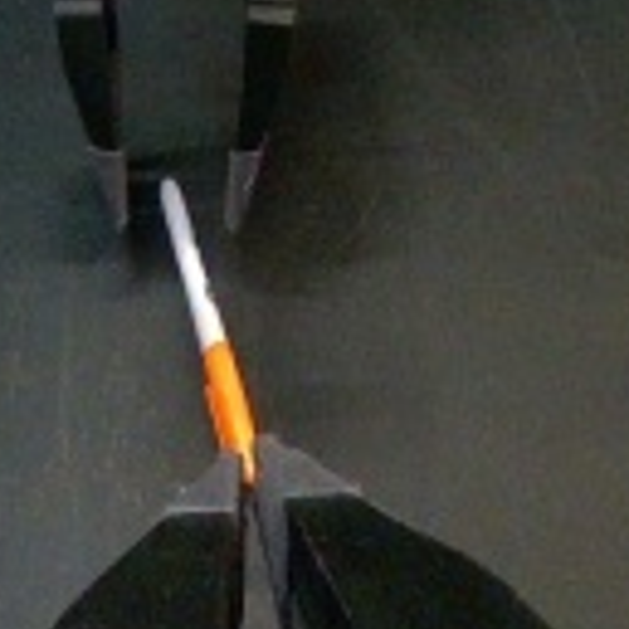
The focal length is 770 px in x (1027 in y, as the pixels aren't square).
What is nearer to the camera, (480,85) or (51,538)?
(51,538)

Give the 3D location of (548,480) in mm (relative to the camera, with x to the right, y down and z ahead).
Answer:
(92, 49, 310)

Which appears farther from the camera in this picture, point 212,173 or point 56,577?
point 212,173

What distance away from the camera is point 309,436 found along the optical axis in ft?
1.02

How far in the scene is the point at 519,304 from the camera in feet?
1.15

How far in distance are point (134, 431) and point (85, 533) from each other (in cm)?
3.8

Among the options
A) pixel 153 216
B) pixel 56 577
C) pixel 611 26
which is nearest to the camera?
pixel 56 577

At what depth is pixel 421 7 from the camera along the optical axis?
0.45 metres

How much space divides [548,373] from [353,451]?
90 mm

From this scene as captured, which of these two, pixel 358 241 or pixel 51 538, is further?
pixel 358 241

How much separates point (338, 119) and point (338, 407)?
0.13 meters

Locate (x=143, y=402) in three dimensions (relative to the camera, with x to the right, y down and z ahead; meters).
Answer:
(-0.071, 0.027, 0.310)

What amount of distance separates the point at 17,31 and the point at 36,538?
0.24m

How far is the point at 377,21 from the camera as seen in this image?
44.2 centimetres

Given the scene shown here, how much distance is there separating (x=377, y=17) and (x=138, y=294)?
7.76 inches

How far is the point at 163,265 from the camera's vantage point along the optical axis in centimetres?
34.5

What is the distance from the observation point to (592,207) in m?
0.38

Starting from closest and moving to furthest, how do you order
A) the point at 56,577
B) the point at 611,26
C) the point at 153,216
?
1. the point at 56,577
2. the point at 153,216
3. the point at 611,26

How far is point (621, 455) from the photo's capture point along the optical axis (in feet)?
1.04

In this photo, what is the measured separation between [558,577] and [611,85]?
0.739 feet

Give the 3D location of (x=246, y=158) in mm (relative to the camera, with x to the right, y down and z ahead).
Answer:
(-29, -49, 325)

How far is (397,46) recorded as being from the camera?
0.43 metres

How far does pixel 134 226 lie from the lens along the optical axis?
0.35 metres
